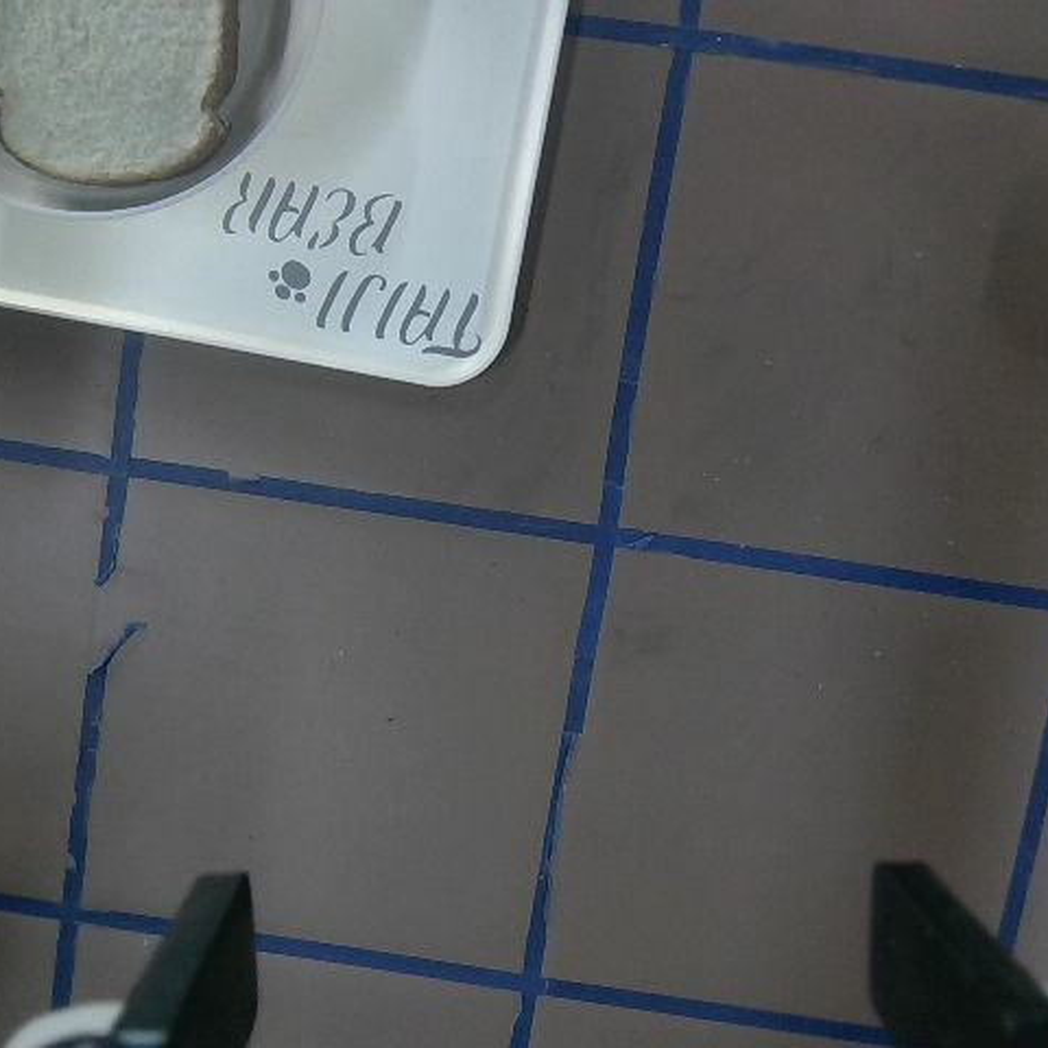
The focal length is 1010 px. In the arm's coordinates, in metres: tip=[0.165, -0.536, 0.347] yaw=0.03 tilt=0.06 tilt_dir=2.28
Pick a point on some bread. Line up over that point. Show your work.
Bread: pixel (110, 88)
Going straight down, the gripper lands at: (532, 606)
Error right in the picture ≈ -0.163 m
Error up in the picture ≈ 0.222 m
Picture right, in the arm's axes = (cos(yaw), sin(yaw)) = (cos(0.03), sin(0.03)) = (1.000, 0.030)
Picture up, in the arm's axes = (-sin(yaw), cos(yaw)) = (-0.030, 1.000)
Move = error right × picture right + error up × picture up = -0.163 × (1.000, 0.030) + 0.222 × (-0.030, 1.000) = (-0.170, 0.217) m
Goal = tip + move = (0.165, -0.536) + (-0.170, 0.217) = (-0.005, -0.319) m
Length of the move = √((-0.170)² + 0.217²) = 0.276 m
Already lined up (within 0.02 m)? 0.276 ≥ 0.02, so no
